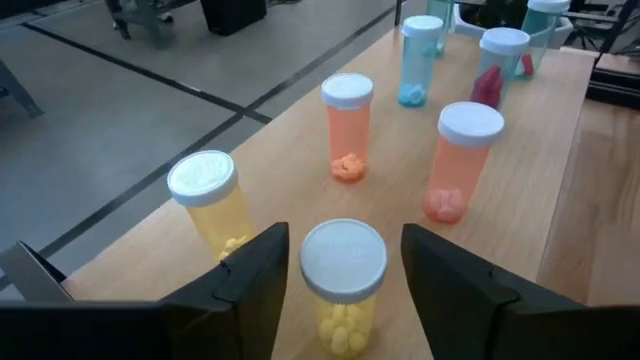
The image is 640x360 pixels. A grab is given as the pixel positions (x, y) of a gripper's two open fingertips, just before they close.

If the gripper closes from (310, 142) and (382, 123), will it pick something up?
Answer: Yes

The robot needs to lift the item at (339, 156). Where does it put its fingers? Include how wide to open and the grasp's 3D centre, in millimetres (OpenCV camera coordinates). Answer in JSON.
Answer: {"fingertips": [[306, 133], [390, 132]], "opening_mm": 48, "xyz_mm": [15, -28, 185]}

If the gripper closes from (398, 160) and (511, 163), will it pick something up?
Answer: Yes

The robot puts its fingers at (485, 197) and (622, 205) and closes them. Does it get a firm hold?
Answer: No

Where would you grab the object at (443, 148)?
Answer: [[408, 157], [510, 183]]

